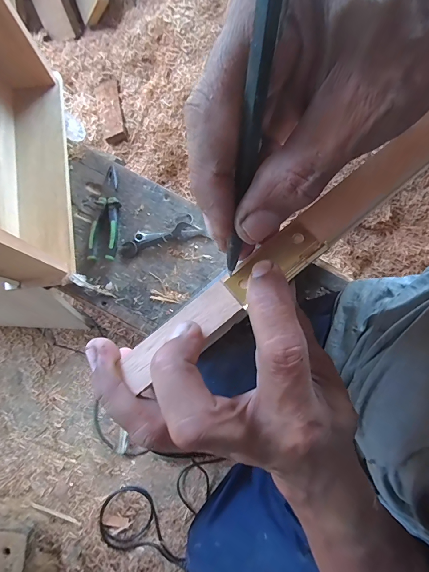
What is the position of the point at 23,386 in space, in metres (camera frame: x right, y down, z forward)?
(-0.598, 0.316, 1.037)

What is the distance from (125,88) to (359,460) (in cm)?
111.7

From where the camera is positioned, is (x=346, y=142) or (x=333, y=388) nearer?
(x=346, y=142)

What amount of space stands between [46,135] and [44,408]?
2.627 feet

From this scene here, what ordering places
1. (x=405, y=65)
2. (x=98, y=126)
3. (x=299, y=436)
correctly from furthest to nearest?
(x=98, y=126), (x=299, y=436), (x=405, y=65)

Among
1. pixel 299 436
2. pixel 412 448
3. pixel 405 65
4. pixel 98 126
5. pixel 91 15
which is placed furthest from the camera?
pixel 91 15

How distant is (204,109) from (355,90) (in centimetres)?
4.9

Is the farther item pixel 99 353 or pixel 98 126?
pixel 98 126

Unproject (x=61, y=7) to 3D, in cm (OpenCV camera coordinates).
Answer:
(-51.2, -93.4, 110.8)

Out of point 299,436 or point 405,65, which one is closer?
point 405,65

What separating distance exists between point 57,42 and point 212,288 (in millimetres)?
1431

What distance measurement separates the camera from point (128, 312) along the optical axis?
57.8cm

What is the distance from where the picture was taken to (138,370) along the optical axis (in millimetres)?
154

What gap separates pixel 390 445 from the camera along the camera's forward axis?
322 millimetres

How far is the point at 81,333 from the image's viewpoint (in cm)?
105.2

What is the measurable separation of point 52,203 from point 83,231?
0.076 meters

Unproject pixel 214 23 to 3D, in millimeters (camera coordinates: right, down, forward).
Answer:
(1, -680, 857)

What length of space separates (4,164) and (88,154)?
0.468ft

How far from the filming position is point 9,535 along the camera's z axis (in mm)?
839

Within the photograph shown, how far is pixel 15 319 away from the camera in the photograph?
1018 mm

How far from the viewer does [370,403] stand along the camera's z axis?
0.356 meters

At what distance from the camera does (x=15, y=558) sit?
857 mm

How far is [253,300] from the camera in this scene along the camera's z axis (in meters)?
0.141
